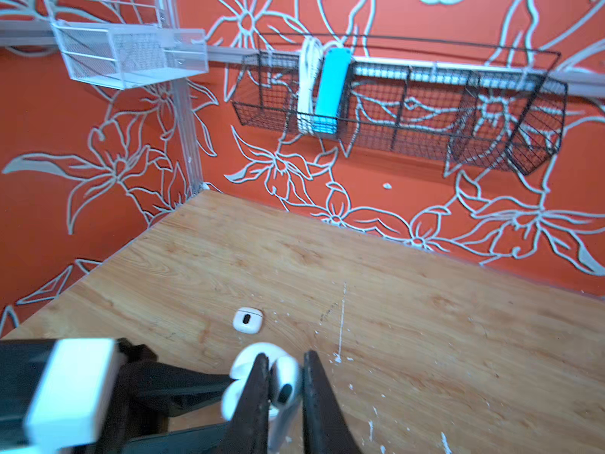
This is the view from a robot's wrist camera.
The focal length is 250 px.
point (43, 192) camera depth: 47.6 cm
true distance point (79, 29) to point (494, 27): 71.9 cm
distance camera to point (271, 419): 9.1 cm
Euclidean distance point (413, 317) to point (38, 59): 84.3 cm
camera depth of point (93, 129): 53.7 cm
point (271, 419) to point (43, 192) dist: 65.2 cm
